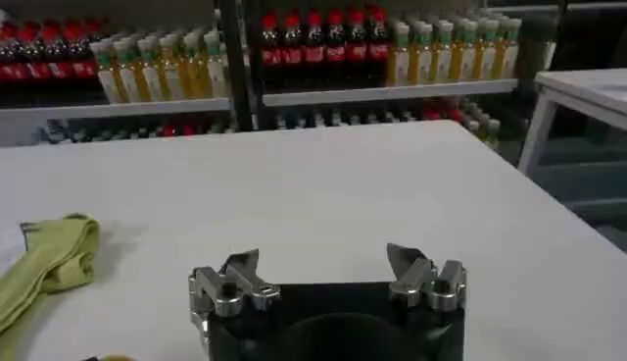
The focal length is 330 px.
- Find the depth of the spot at pixel [391, 50].
- The depth is 107.9 centimeters.
- depth of the spot at pixel [483, 188]
- Roughly 44.2 centimeters.
- Estimate depth: the spot at pixel [457, 231].
- Roughly 36.8 centimeters.
- How far is the spot at pixel [254, 146] to the spot at pixel [335, 111]?
- Roughly 78.3 centimeters in a straight line.
- Compute the depth of the spot at pixel [488, 170] in camera coordinates.
- I'd say 48.5 centimeters.
- What depth would a depth sensor at the camera report for the spot at pixel [60, 308]?
- Maybe 29.4 centimeters.
- the depth at the spot at pixel [254, 146]?
- The camera is 59.4 centimeters from the spot at pixel [254, 146].
- how far away is the spot at pixel [335, 111] from the camera in this shot
- It's about 131.8 centimeters away.
